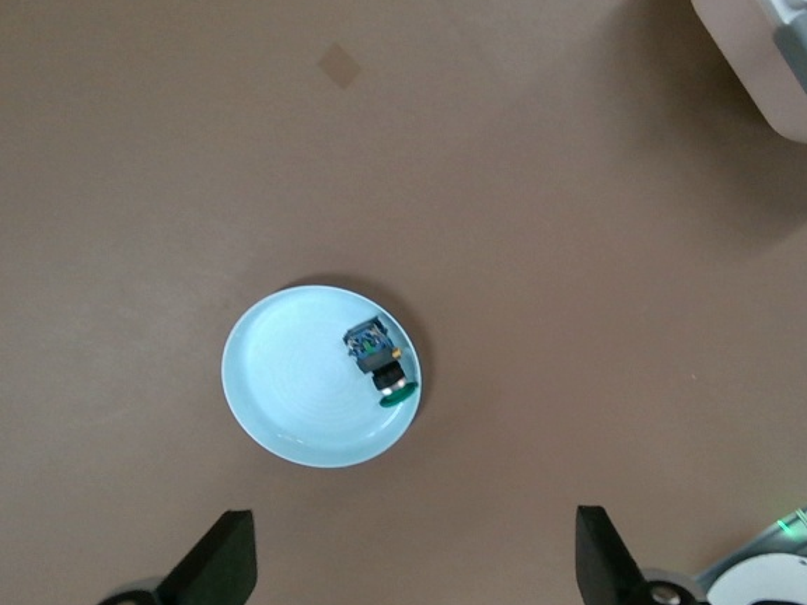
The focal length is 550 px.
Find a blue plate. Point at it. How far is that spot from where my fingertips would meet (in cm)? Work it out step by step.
Where the fingertips would meet: pixel (418, 517), depth ≈ 16.4 cm
Blue plate: pixel (301, 419), depth ≈ 53.2 cm
Ahead = object depth - fingertip depth = 53.2 - 16.4 = 36.8 cm
Right of the fingertips ≈ -13.8 cm
Down from the fingertips ≈ 4.3 cm
Straight-line distance = √(ahead² + right² + down²) = √(36.8² + (-13.8)² + 4.3²) = 39.5 cm
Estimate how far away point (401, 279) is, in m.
0.496
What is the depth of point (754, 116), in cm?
46.0
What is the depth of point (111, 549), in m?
0.575
